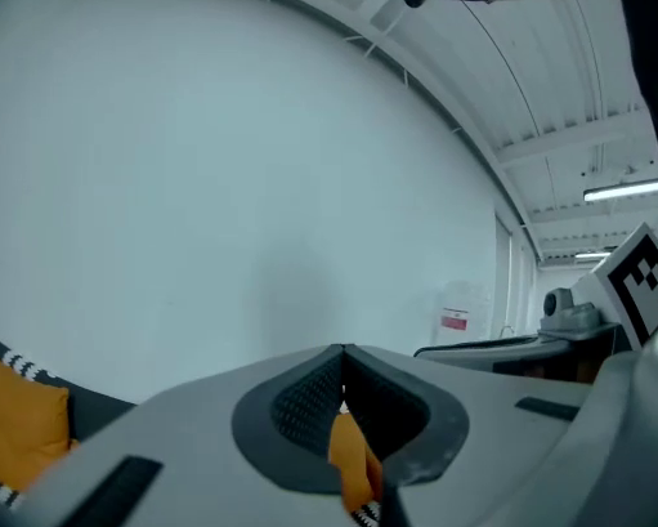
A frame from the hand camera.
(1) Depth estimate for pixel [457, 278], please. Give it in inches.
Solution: The camera is 45.5 in from pixel [457, 278].
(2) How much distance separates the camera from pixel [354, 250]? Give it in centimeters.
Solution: Maybe 78.7 cm.
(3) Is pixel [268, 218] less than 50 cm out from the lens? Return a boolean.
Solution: False
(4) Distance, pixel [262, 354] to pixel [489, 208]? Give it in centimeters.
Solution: approx 220.6 cm
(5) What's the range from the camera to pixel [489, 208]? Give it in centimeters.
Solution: Somewhere near 152.7 cm.
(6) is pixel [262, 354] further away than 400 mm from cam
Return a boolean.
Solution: True
